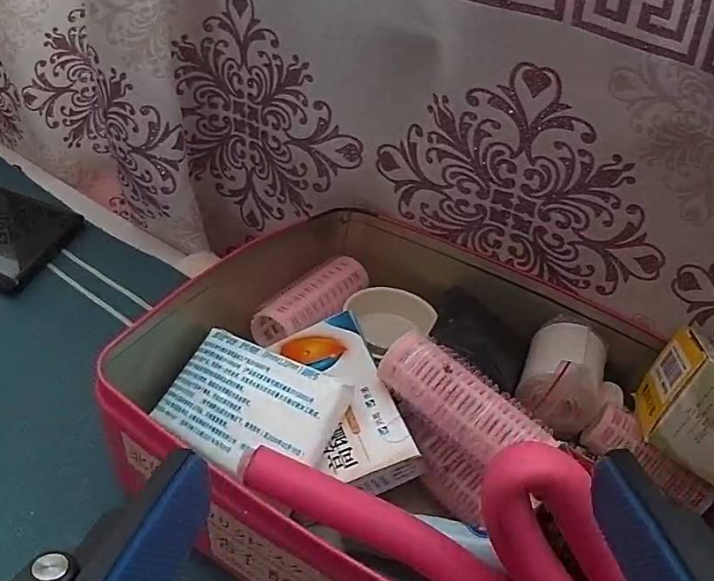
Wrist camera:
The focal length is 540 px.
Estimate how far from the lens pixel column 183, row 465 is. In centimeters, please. 9.8
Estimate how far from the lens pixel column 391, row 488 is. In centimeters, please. 21.0
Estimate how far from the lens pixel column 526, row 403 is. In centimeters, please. 21.8
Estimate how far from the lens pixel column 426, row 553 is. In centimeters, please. 15.5
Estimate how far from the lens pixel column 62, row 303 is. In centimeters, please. 28.2
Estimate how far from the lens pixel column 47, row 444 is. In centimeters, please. 21.7
